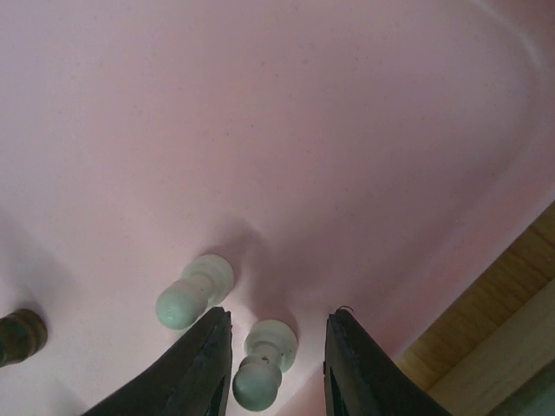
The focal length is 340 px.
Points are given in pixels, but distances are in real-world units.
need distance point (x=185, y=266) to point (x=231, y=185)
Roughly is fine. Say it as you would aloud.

three centimetres

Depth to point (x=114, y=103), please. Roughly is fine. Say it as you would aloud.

eleven centimetres

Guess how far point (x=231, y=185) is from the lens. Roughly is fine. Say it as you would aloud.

ten centimetres

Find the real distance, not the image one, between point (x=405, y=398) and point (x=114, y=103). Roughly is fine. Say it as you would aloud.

eleven centimetres

